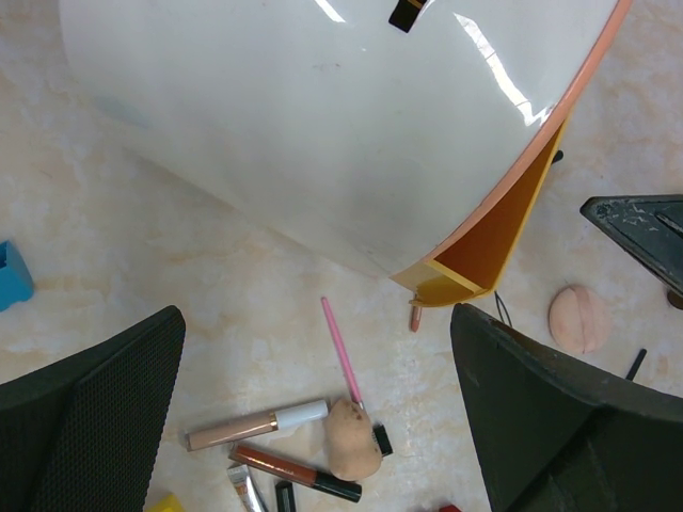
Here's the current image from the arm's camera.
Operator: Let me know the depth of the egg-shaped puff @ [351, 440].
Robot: around 32.9 centimeters
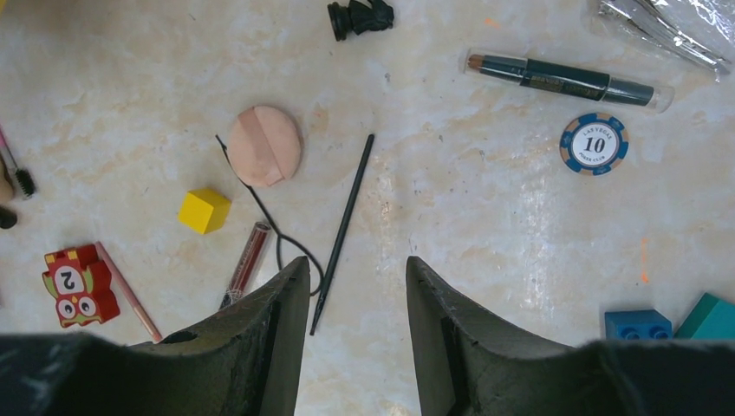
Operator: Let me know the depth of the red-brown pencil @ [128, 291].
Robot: around 33.5 centimeters
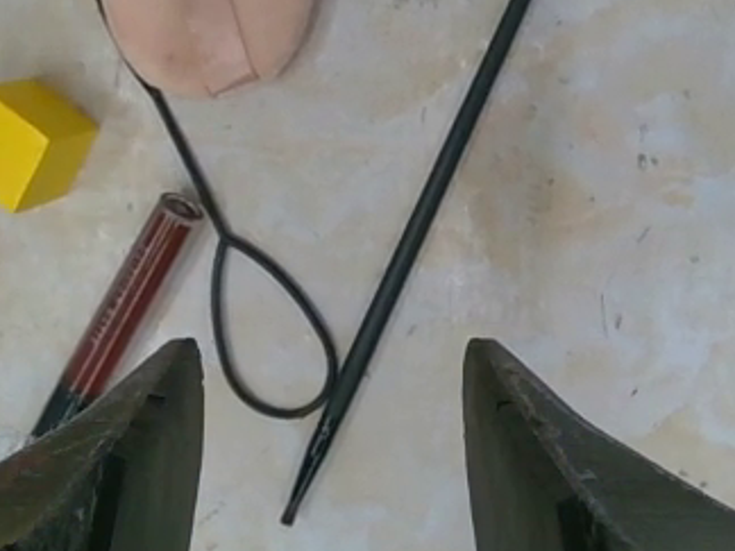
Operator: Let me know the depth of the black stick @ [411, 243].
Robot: around 25.5 centimeters
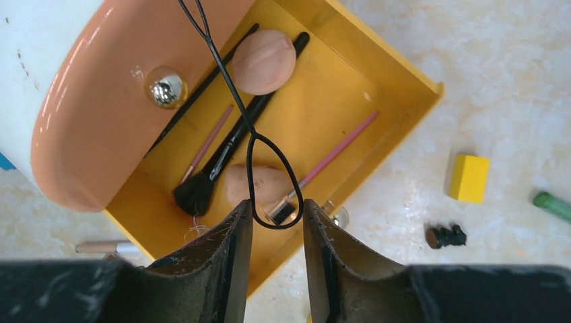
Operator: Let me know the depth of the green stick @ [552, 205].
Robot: around 30.6 centimeters
